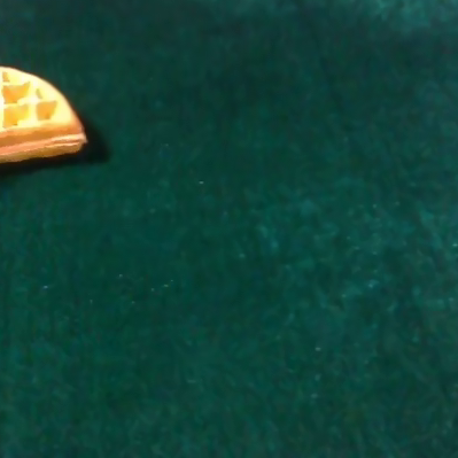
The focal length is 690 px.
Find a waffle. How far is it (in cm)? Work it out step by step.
Location: (20, 119)
Edge pixels: (23, 160), (24, 73)
Apparent span = sqrt((24 - 23)^2 + (160 - 73)^2) = 87 px
Actual span ≈ 6.5 cm
Distance = focal length * actual span / apparent span = 690 * 6.5 / 87 = 51.6 cm
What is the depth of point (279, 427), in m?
0.378
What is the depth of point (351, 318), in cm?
41.9
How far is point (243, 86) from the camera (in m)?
0.552
